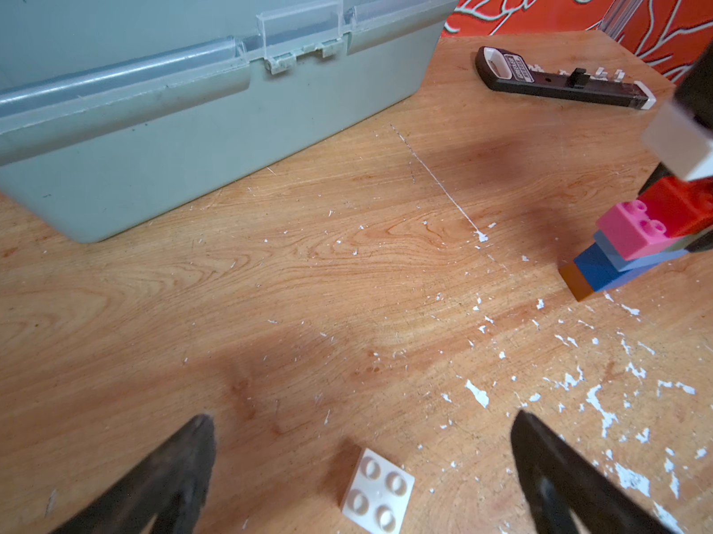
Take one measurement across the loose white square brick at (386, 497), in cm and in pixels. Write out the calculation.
True size ≈ 3.3 cm
Endpoints: (350, 484), (407, 505)
Apparent size = √((407 - 350)² + (505 - 484)²) = 61 px
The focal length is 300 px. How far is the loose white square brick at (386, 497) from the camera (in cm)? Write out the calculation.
Depth = focal length × true size / apparent size = 300 × 3.3 / 61 = 16.2 cm
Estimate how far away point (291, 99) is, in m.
0.26
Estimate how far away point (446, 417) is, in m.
0.21
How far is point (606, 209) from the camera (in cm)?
34.2
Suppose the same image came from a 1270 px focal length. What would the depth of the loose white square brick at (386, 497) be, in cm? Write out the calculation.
Depth = focal length × true size / apparent size = 1270 × 3.3 / 61 = 68.7 cm
